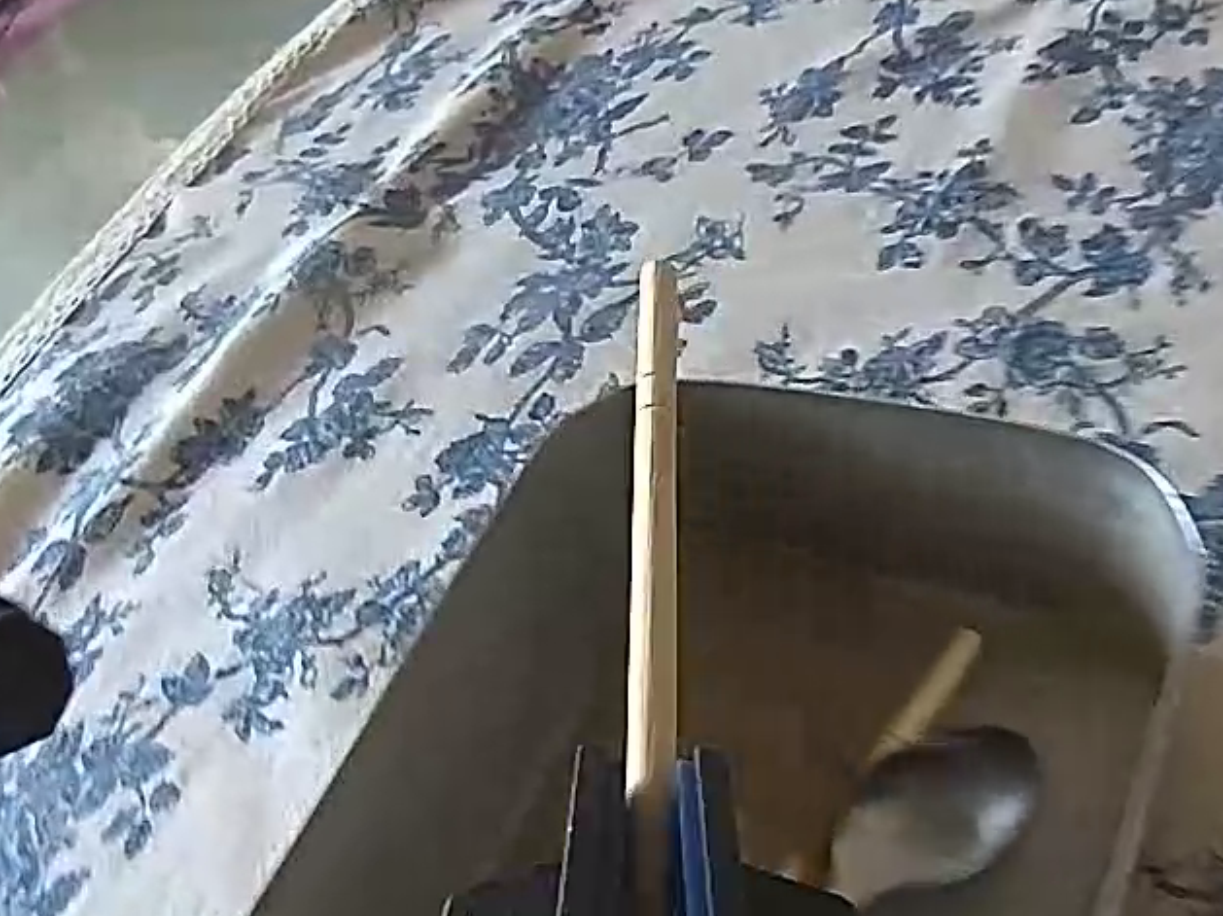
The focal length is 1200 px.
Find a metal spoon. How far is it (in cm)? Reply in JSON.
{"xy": [942, 810], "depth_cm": 20.9}
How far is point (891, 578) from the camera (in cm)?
24.1
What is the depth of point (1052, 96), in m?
0.344
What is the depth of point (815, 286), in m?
0.318
